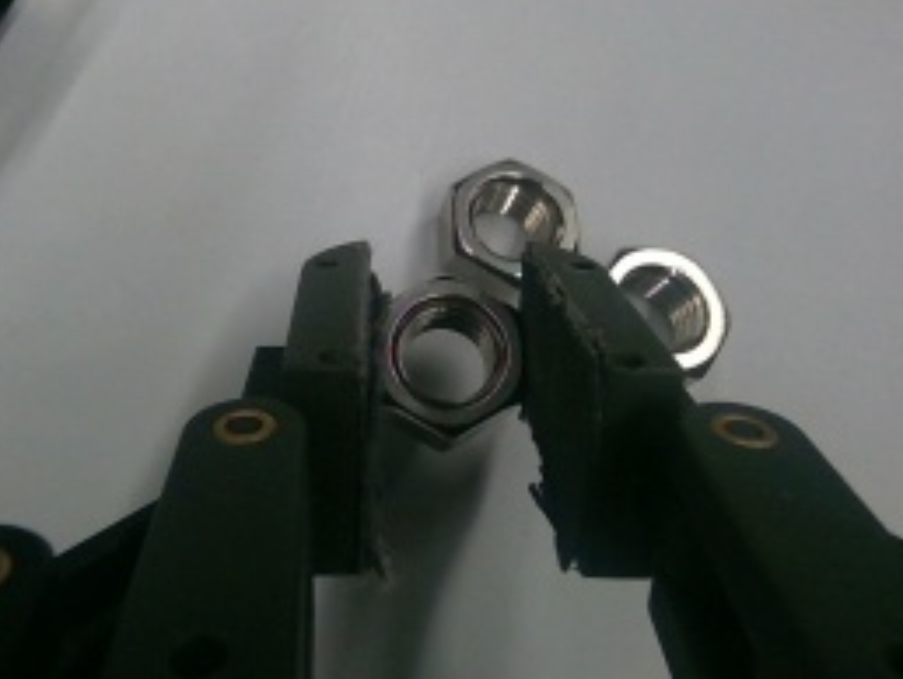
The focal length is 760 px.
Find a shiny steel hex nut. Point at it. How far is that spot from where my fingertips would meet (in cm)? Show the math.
Where the fingertips would meet: pixel (446, 309), depth ≈ 11.4 cm
Shiny steel hex nut: pixel (663, 281), depth ≈ 10.8 cm
Ahead = object depth - fingertip depth = 10.8 - 11.4 = -0.6 cm
Right of the fingertips ≈ 3.0 cm
Down from the fingertips ≈ -0.4 cm
Straight-line distance = √(ahead² + right² + down²) = √((-0.6)² + 3.0² + (-0.4)²) = 3.1 cm
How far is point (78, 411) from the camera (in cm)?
11.4
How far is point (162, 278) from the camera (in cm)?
12.4
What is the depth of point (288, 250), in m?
0.128
